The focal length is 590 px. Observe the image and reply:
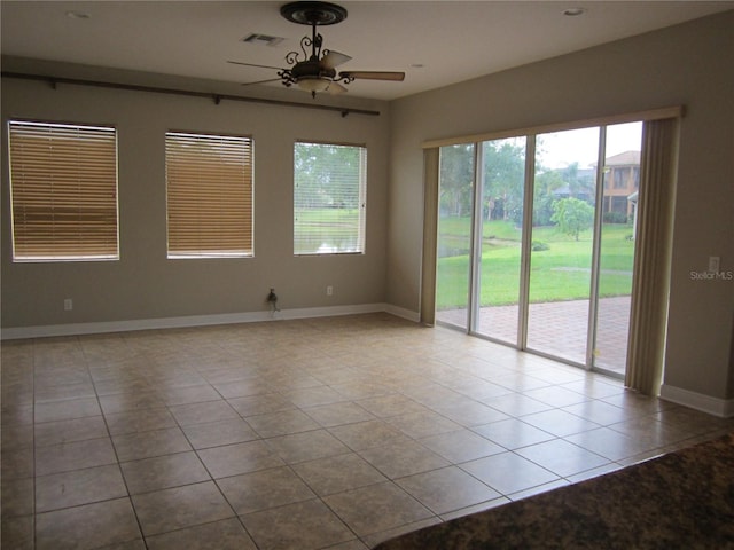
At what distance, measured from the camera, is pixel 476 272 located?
6551 millimetres

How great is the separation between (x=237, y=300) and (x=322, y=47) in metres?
3.23

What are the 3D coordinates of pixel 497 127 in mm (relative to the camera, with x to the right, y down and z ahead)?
(1337, -1514, 6039)

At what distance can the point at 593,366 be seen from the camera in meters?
5.23

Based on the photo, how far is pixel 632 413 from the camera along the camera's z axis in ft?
13.8

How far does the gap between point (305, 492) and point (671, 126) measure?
3.69m

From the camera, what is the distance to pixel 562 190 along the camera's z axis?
5.43 meters

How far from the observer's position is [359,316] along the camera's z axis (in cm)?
768

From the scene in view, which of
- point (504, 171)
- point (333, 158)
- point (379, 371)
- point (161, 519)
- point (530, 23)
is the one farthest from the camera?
point (333, 158)

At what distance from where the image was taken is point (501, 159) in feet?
20.1

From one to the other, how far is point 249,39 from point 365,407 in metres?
3.21

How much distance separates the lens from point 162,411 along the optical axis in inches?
161

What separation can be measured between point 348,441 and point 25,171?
454 cm

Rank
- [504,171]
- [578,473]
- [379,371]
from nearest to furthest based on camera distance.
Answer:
1. [578,473]
2. [379,371]
3. [504,171]

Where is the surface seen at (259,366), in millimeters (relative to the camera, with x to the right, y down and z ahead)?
(-965, 821, 5293)

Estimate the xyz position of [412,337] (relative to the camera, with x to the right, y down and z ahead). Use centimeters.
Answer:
(50, 70, 654)

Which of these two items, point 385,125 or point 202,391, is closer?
point 202,391

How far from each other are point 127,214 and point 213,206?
0.95 meters

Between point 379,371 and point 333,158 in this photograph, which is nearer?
point 379,371

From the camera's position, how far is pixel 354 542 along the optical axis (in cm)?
255

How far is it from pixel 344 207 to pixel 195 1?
3.84 m

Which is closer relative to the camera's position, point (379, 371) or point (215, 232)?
point (379, 371)

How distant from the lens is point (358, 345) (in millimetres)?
6137
